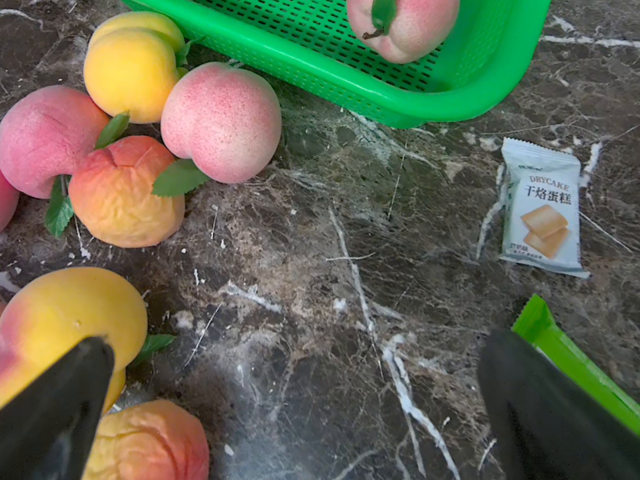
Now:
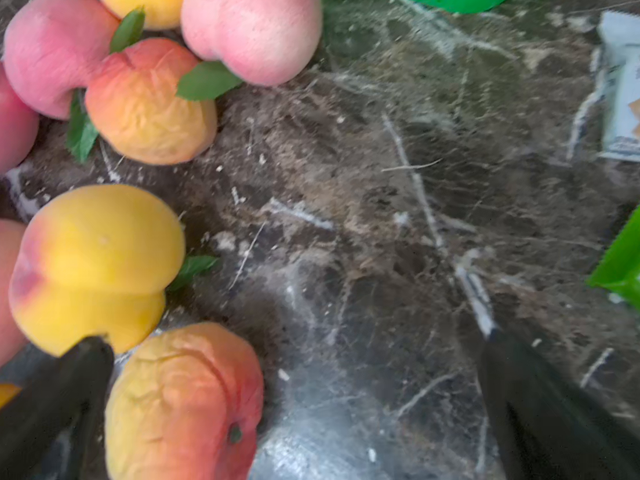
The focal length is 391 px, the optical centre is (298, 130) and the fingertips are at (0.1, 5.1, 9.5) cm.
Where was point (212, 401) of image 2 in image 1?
[163, 476]
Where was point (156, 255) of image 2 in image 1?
[122, 335]
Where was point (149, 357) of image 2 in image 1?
[108, 434]
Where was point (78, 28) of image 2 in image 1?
[69, 125]
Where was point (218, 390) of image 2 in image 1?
[169, 465]
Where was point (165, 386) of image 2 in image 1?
[121, 461]
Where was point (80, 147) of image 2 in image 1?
[56, 224]
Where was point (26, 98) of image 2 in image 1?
[13, 181]
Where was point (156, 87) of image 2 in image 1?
[134, 183]
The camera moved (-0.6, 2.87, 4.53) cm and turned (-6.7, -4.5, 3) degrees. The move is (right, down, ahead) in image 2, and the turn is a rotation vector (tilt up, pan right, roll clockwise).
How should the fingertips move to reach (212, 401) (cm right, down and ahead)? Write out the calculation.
In image 1: (163, 476)
Lens distortion: small, but non-square pixels can throw off triangulation
Depth ≈ 16.7 cm
Right of the camera ≈ -3.7 cm
Down from the camera ≈ 10.8 cm
From the fingertips = (right, down, depth) - fingertips = (-3.7, 10.8, 16.7) - (0.1, 5.1, 9.5) = (-3.8, 5.7, 7.2) cm
Between the fingers? no
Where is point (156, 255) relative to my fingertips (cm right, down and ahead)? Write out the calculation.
In image 1: (122, 335)
Lens distortion: small, but non-square pixels can throw off triangulation
Depth ≈ 19.9 cm
Right of the camera ≈ -7.2 cm
Down from the camera ≈ 5.9 cm
From the fingertips = (right, down, depth) - fingertips = (-7.2, 5.9, 19.9) - (0.1, 5.1, 9.5) = (-7.3, 0.8, 10.4) cm
Between the fingers? no
